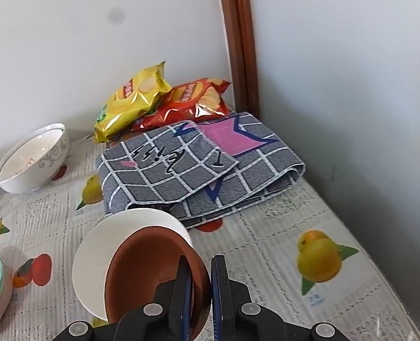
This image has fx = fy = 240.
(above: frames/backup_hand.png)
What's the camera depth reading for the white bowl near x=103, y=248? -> 22.7 cm
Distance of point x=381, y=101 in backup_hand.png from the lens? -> 27.2 cm
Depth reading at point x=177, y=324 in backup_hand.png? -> 6.4 cm
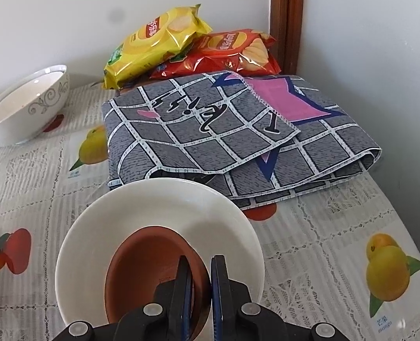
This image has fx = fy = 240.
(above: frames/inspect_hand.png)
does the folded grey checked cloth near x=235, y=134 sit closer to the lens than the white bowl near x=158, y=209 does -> no
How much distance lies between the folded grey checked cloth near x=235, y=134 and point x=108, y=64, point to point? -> 24.9 cm
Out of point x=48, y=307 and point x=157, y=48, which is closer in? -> point x=48, y=307
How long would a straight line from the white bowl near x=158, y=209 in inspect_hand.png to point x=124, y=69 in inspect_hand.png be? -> 26.8 cm
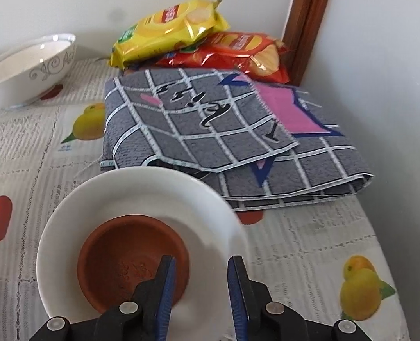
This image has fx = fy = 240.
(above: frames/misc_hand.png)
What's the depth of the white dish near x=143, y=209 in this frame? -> 15.6 cm
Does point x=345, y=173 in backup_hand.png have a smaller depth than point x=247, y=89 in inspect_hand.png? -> no
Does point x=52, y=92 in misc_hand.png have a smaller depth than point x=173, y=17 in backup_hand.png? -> yes
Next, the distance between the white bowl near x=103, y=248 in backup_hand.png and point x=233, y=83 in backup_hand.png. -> 53.7 cm
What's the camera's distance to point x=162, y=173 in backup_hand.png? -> 32.7 cm
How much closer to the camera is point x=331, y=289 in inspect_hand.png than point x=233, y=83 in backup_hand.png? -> 46.7 cm
